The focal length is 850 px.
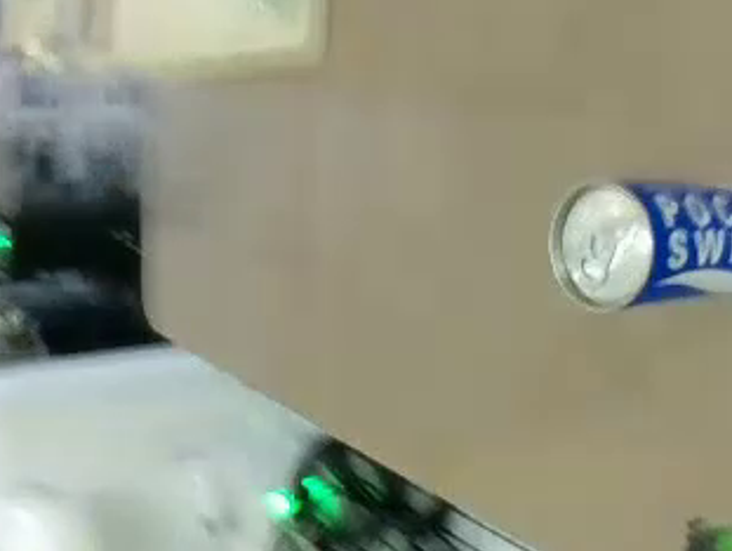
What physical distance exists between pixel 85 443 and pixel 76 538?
3.716 ft

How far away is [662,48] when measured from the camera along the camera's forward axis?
448 mm

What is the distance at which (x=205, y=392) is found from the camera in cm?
199.3

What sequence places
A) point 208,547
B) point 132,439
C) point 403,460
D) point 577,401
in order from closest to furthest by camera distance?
1. point 577,401
2. point 403,460
3. point 208,547
4. point 132,439

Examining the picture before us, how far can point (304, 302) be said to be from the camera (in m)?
0.775

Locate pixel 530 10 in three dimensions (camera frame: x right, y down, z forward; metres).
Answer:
(0.103, -0.173, 0.528)

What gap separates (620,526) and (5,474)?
1611mm

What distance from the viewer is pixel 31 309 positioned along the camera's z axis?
3331mm

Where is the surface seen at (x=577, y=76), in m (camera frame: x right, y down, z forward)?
(0.127, -0.123, 0.500)

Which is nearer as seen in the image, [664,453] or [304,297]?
[664,453]

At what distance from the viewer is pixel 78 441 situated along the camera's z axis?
1843 mm

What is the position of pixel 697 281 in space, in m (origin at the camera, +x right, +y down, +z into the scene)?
(0.135, 0.001, 0.329)

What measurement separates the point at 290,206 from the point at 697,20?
446 millimetres

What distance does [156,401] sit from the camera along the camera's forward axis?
1.935 m

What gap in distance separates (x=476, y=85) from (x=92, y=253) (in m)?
2.501

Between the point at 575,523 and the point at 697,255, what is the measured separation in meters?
0.262

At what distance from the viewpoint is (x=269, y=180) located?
32.18 inches

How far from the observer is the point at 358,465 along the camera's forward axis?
0.920m

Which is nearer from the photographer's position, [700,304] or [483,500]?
[700,304]

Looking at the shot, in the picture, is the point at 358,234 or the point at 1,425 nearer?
the point at 358,234

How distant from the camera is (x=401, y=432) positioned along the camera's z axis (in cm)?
66.9

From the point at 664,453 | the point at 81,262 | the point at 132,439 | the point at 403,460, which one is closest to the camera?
the point at 664,453

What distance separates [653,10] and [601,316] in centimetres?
18.5
